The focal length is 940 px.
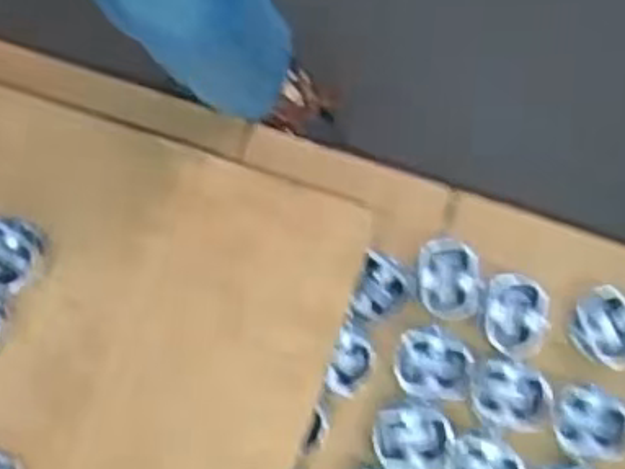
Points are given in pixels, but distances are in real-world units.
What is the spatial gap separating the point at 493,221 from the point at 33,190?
47.3 cm

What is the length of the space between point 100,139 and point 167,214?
0.111m

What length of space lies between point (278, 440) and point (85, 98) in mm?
411

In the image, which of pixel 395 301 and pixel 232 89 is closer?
pixel 232 89

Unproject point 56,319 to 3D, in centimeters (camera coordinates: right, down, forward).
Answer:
(-25.2, 8.3, 96.7)

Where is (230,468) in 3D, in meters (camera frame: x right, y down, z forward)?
(-0.075, 0.217, 0.909)

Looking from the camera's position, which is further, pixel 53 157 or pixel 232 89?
pixel 53 157

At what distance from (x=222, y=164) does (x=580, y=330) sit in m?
0.400

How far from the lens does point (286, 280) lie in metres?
0.927

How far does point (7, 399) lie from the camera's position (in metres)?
0.965

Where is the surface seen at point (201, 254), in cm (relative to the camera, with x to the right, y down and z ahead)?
(-10.8, 1.8, 94.3)

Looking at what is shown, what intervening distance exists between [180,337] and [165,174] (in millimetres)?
165

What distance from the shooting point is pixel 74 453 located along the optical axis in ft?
3.080

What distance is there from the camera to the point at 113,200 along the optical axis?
3.196 feet

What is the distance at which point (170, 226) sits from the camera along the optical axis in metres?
0.957

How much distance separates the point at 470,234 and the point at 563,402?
0.194 meters

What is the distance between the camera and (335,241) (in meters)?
0.936

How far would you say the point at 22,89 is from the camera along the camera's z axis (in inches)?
40.11

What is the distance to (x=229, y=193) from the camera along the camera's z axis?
0.948 meters

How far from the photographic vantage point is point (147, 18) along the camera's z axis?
703 millimetres
